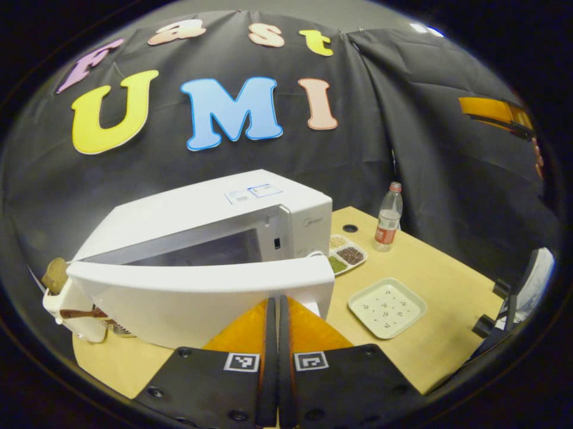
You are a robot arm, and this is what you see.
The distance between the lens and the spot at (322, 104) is 27.6 inches.
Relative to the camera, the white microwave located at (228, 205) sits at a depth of 10.8 inches.
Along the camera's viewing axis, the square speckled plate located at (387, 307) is 13.5 inches out.
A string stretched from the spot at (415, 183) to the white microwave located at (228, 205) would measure 33.8 inches.
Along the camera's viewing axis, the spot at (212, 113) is 20.4 inches out.
